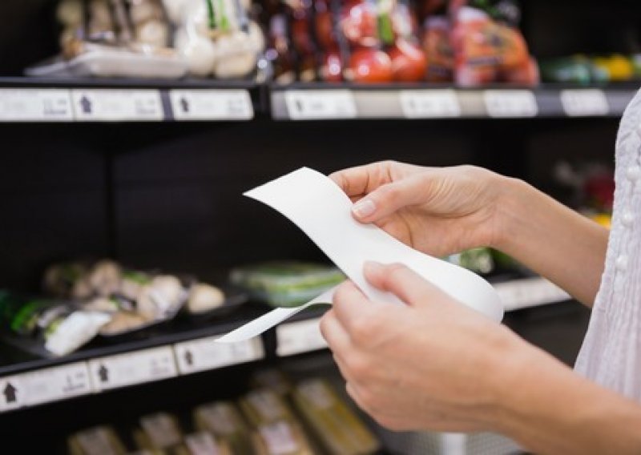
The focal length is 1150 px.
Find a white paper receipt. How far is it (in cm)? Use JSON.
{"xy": [356, 249], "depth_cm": 98.0}
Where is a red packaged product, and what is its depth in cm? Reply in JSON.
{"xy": [485, 48], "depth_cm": 161.5}
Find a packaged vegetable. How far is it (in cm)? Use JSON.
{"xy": [286, 281], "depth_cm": 147.7}
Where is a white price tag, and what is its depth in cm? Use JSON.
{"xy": [117, 105], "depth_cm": 126.2}
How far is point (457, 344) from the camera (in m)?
0.877
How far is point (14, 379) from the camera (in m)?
1.218
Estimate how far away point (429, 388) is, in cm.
88.1
